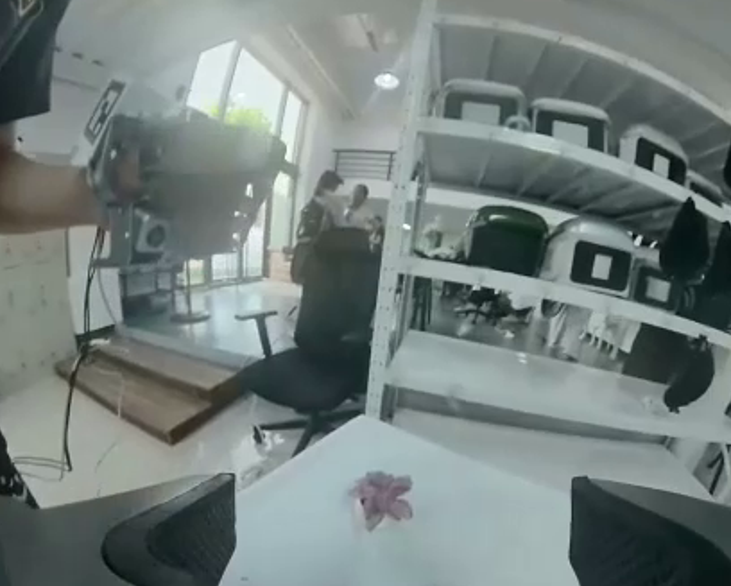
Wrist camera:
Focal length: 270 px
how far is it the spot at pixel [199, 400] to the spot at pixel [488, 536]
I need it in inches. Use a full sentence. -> The estimated distance from the spot at pixel [488, 536] to the spot at pixel [199, 400] is 62.8 in.
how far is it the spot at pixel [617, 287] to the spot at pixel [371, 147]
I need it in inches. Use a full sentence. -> The estimated distance from the spot at pixel [371, 147] to the spot at pixel [617, 287] is 238.8 in.
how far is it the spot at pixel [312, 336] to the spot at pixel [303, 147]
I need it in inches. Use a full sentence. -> The estimated distance from the spot at pixel [303, 147] to the spot at pixel [312, 336] is 230.1 in.
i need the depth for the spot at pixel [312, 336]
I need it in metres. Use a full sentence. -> The camera is separated from the spot at pixel [312, 336] by 1.415 m.
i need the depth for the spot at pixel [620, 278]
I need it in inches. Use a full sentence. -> The spot at pixel [620, 278] has a depth from the camera of 27.5 in.
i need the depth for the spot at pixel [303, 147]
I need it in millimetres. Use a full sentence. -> The spot at pixel [303, 147] appears at a camera distance of 5974 mm.
